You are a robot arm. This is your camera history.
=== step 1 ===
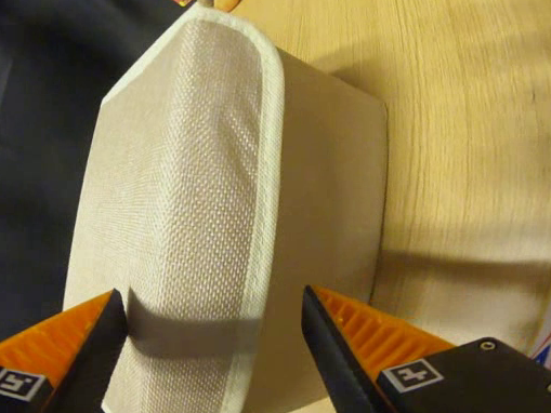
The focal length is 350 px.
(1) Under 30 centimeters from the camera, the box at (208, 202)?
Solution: yep
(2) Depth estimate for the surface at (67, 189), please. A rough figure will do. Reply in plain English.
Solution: Somewhere near 76 centimeters.
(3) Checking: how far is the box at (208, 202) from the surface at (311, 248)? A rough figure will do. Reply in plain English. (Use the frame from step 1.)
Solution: They're about 7 centimeters apart.
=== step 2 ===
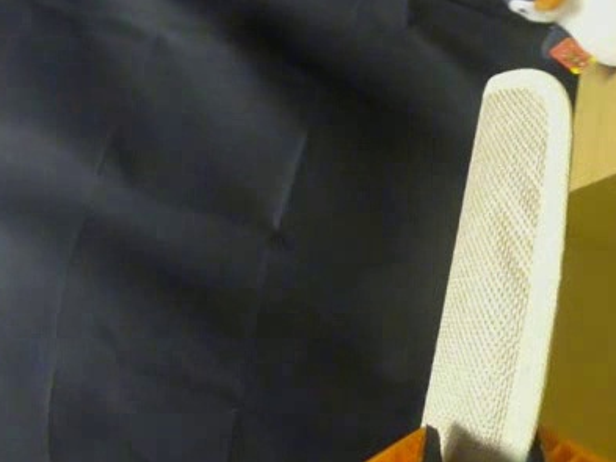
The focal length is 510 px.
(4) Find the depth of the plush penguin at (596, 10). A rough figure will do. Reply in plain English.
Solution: About 43 centimeters from the camera.
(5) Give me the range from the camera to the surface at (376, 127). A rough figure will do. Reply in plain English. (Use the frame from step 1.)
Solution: 25 centimeters.
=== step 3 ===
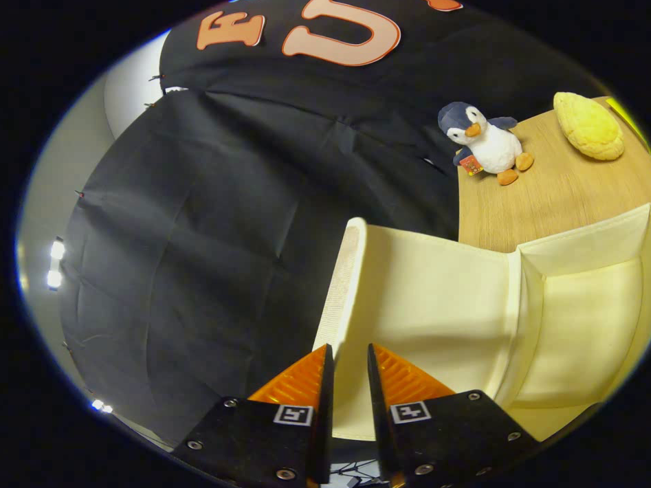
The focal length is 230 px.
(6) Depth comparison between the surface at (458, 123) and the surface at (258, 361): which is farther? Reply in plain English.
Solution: The more distant is the surface at (258, 361).
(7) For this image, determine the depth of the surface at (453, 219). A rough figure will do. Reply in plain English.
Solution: The camera is 83 centimeters from the surface at (453, 219).
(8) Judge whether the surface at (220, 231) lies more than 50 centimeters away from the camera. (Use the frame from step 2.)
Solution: yep
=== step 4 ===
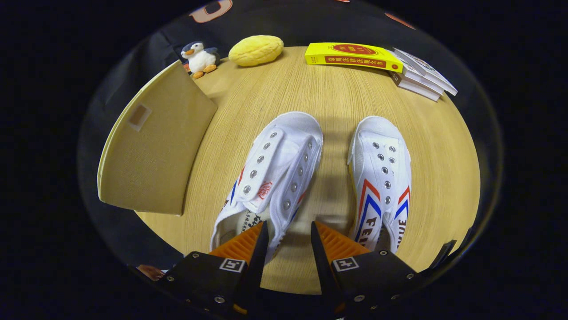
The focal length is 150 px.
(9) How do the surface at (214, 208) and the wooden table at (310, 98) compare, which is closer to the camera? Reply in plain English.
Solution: The surface at (214, 208).
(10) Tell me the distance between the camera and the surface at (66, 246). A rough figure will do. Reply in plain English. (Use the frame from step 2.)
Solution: It's about 90 centimeters away.
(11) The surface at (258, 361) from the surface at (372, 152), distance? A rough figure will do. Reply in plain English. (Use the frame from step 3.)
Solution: They're about 89 centimeters apart.
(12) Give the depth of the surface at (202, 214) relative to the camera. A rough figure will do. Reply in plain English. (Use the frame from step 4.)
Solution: 20 centimeters.
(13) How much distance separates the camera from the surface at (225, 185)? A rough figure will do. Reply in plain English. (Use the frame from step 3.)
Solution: Depth: 66 centimeters.
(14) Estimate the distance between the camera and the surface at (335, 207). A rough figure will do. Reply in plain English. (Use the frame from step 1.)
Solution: Somewhere near 21 centimeters.
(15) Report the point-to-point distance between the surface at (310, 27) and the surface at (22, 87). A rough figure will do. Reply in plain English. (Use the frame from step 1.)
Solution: ~72 centimeters
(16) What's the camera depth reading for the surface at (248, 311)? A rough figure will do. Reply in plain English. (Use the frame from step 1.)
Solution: Approximately 14 centimeters.
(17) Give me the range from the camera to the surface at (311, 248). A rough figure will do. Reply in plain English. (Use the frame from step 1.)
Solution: The depth is 19 centimeters.
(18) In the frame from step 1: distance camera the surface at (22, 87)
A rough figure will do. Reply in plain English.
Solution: It's about 65 centimeters away.
